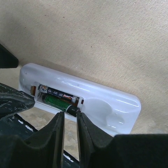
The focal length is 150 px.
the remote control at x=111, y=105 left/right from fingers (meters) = 0.039 to the right
